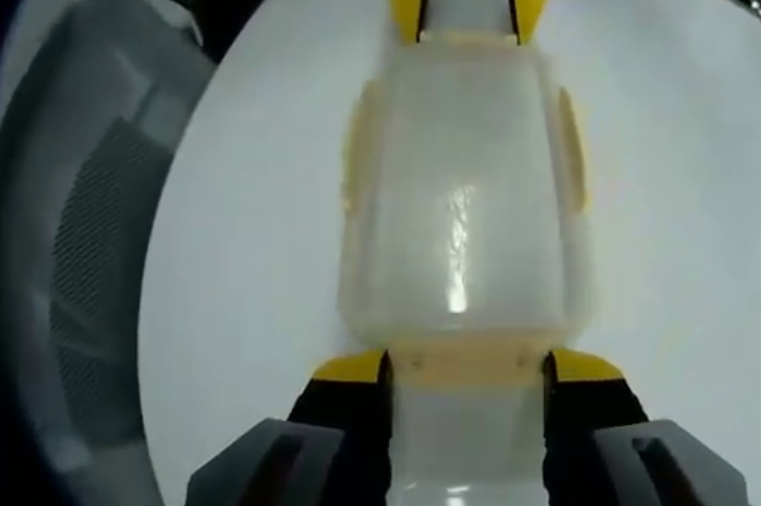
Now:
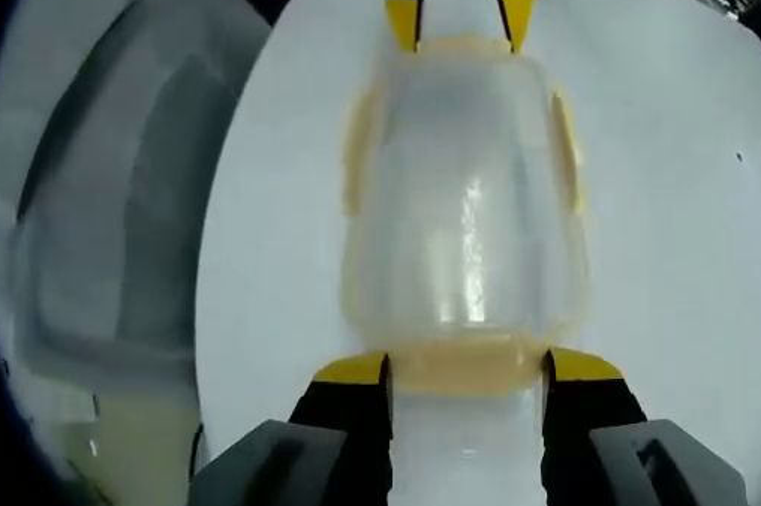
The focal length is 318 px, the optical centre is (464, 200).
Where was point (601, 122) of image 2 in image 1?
[728, 306]
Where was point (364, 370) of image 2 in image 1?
on the gripper
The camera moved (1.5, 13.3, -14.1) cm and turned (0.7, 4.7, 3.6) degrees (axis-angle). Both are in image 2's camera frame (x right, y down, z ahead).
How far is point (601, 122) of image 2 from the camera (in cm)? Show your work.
Same point in image 1: (728, 306)
Lens distortion: too large to triangulate
Depth by eye ≈ 28.6 cm
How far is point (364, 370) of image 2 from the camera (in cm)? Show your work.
Same point in image 1: it moves with the camera, so can't triangulate
Depth by eye ≈ 8.8 cm
